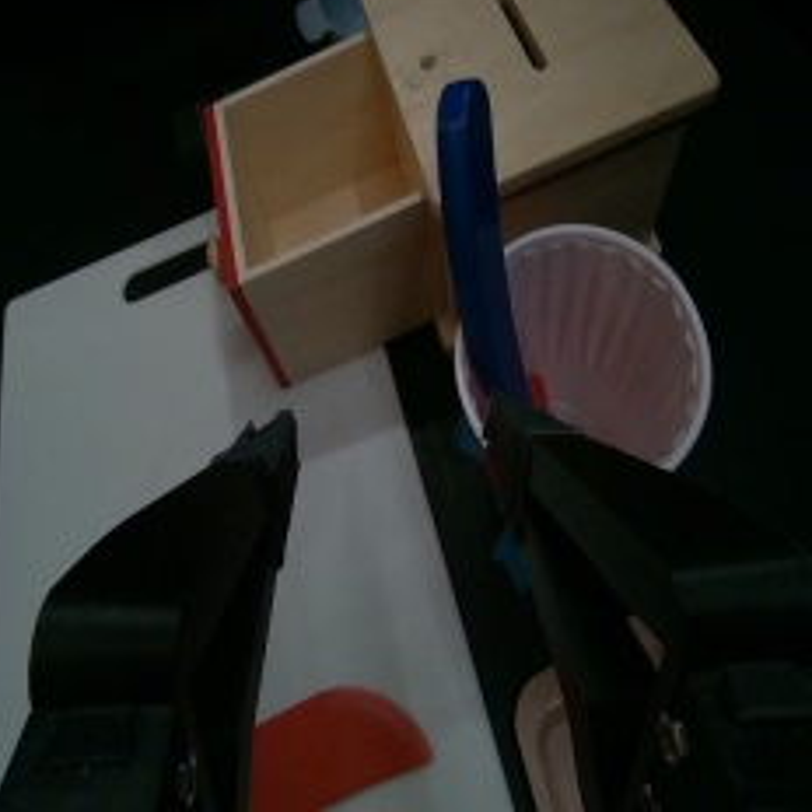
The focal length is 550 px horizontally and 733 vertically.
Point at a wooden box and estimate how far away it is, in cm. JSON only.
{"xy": [323, 169], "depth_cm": 38.7}
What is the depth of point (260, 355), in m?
0.37
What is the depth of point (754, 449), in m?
0.30
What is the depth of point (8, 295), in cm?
44.0
